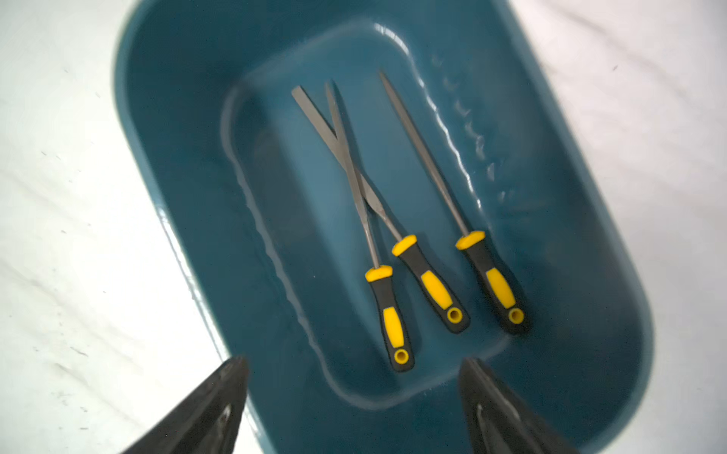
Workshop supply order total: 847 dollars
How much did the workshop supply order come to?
The workshop supply order came to 847 dollars.
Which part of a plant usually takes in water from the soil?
The roots usually take in water from the soil.
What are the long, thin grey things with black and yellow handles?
They look like small hand files.
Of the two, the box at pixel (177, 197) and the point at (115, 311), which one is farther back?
the point at (115, 311)
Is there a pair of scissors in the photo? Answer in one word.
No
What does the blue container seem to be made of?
Smooth plastic
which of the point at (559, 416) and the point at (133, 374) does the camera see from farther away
the point at (133, 374)
